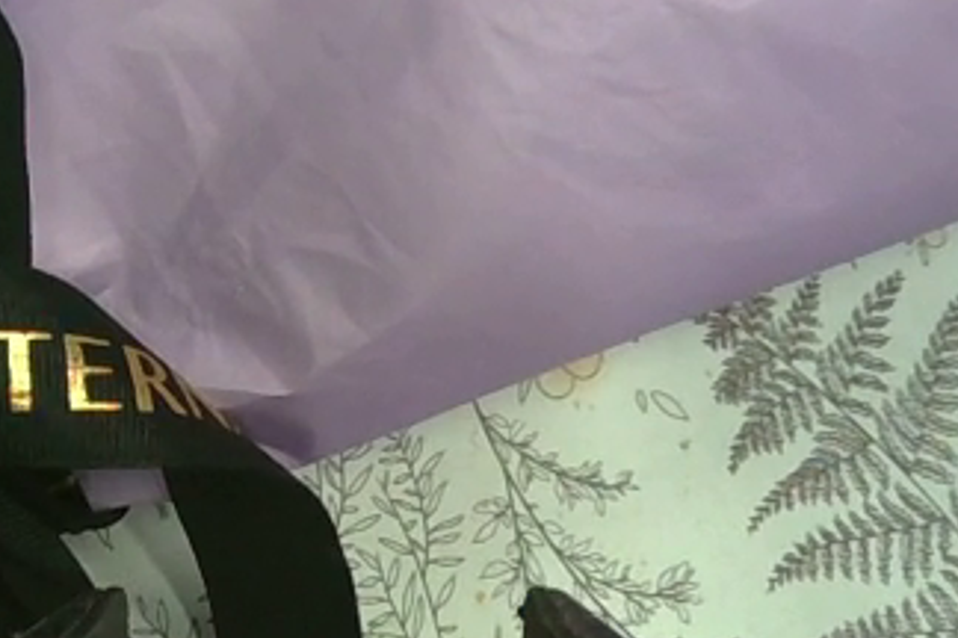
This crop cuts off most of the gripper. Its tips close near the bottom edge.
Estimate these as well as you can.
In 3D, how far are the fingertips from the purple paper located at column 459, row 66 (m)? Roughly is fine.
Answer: 0.08
